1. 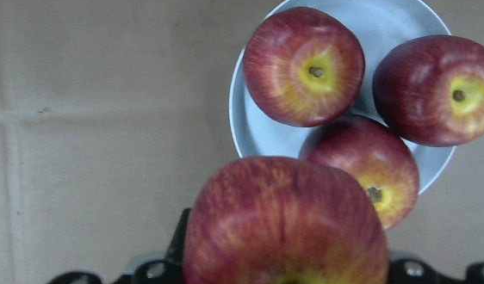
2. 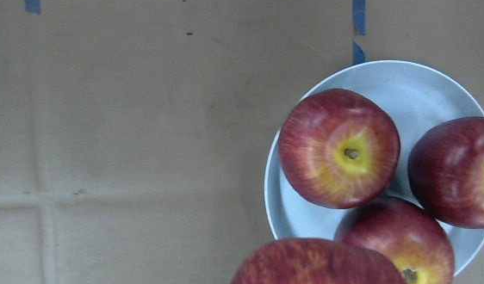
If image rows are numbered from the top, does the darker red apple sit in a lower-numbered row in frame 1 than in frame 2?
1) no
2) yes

2

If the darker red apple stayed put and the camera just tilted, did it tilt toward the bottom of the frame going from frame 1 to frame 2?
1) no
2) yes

1

